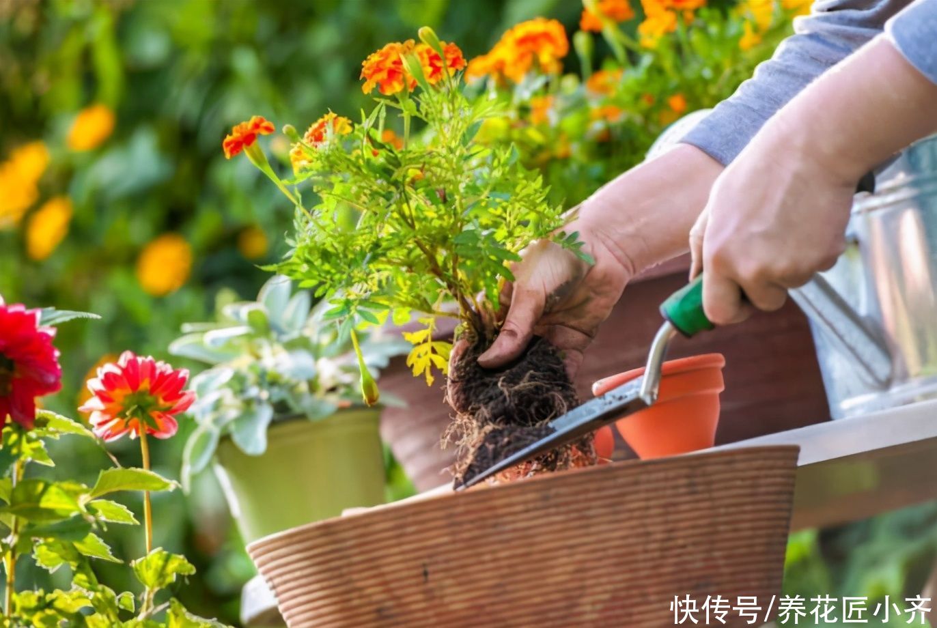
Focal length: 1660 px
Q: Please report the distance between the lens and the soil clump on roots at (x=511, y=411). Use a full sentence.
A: The soil clump on roots at (x=511, y=411) lies at roughly 42.0 in from the camera.
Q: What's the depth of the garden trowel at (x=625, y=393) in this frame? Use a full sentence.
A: The garden trowel at (x=625, y=393) appears at a camera distance of 37.5 in.
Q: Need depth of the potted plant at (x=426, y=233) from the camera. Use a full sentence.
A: The depth of the potted plant at (x=426, y=233) is 40.3 in.
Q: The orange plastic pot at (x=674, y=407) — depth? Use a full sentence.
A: The photo places the orange plastic pot at (x=674, y=407) at a depth of 43.8 in.
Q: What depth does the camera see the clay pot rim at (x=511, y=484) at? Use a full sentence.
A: From the lens, the clay pot rim at (x=511, y=484) is about 34.5 in away.
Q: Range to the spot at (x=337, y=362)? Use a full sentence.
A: Measured from the camera, the spot at (x=337, y=362) is 65.2 in away.
